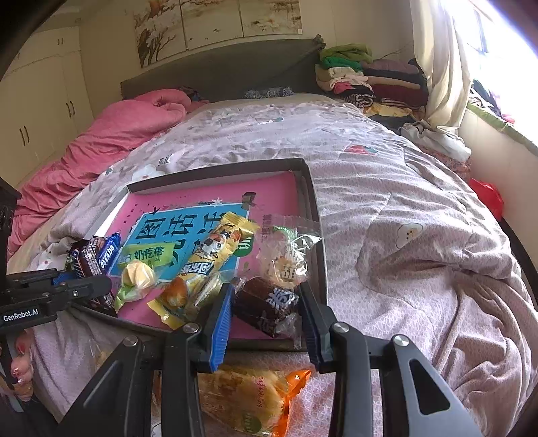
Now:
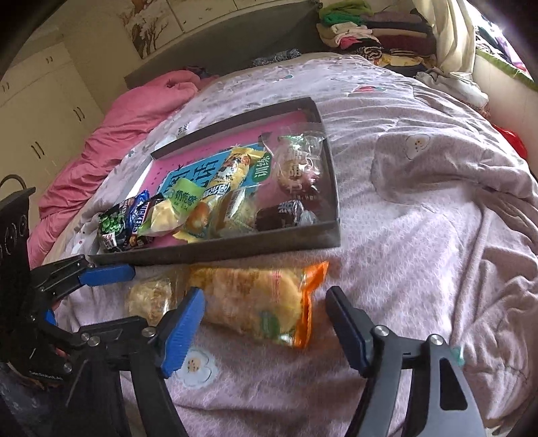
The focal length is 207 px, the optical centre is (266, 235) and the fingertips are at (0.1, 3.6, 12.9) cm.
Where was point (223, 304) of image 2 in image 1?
[204, 399]
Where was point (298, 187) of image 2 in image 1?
[288, 289]
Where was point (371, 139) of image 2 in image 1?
[363, 224]
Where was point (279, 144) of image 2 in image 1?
[274, 232]
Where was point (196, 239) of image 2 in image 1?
[171, 317]
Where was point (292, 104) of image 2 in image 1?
[283, 163]
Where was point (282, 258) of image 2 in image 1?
[264, 359]
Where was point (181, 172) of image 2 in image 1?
[156, 218]
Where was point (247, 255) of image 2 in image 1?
[228, 349]
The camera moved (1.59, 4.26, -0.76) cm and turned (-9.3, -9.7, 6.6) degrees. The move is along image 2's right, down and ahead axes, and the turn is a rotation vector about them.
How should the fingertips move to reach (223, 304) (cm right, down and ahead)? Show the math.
Same point in image 1: (204, 399)
Lens distortion: too large to triangulate
Depth ≈ 11.4 cm
Right of the camera ≈ -2.5 cm
Down from the camera ≈ 4.0 cm
Offset = (right, down, depth) − fingertips = (-2.5, 4.0, 11.4) − (0.1, 3.6, 12.9) = (-2.6, 0.4, -1.5) cm
Between the fingers? maybe
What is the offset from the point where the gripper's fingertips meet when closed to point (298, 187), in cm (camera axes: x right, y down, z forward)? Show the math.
Same point in image 1: (288, 289)
Lens distortion: small
With the camera's turn undone = (288, 289) rotated by (9.3, 9.7, -6.6) degrees = (328, 251)
Shift in y = 251 − 187 = 64 px
Pixels from centre = 251 − 235 = 16 px
Depth = (focal length × move down − pixels from centre × move ahead) / shift = (207 × 4.26 − 16 × (-0.76)) / 64 = (881.82 − (-12.16)) / 64 = 893.98 / 64 = 14.0 cm
Right of the camera = (x − centre x) × depth / focal length = (298 − 266) × 14.0 / 207 = 2.2 cm
Down from the camera = (y − centre y) × depth / focal length = (187 − 235) × 14.0 / 207 = -3.2 cm
Offset = (right, down, depth) − fingertips = (2.2, -3.2, 14.0) − (0.1, 3.6, 12.9) = (2.1, -6.8, 1.1) cm
Between the fingers? no
